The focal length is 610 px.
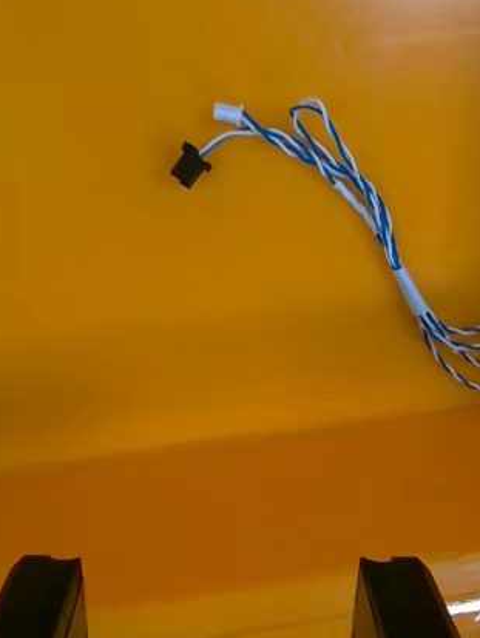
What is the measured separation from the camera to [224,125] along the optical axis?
18.4 cm

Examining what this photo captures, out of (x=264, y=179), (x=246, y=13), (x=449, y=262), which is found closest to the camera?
(x=246, y=13)

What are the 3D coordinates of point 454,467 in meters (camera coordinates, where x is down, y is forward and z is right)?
(0.051, 0.214, 0.074)

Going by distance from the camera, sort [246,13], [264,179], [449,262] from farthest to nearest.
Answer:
[449,262], [264,179], [246,13]

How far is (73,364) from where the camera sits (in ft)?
0.690

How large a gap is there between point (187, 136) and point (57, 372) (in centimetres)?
9.2

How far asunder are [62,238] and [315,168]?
84 millimetres

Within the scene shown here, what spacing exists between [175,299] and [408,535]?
10.4cm

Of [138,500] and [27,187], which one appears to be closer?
[27,187]

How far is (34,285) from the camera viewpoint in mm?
197

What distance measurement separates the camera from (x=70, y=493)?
0.709 ft

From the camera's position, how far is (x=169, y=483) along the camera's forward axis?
0.712ft

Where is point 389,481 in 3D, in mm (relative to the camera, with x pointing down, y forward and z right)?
(55, 211, 50)

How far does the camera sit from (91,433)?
222 mm

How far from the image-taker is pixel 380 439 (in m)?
0.230

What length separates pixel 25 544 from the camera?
0.198 meters

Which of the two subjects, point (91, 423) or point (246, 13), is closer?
point (246, 13)

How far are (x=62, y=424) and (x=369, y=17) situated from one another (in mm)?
169

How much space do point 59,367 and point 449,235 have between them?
0.465 feet

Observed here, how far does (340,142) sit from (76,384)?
0.121 m

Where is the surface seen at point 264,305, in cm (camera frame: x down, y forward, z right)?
(-0.5, 21.1, 0.8)

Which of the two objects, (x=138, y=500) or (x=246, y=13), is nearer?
(x=246, y=13)

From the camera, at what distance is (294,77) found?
181 mm
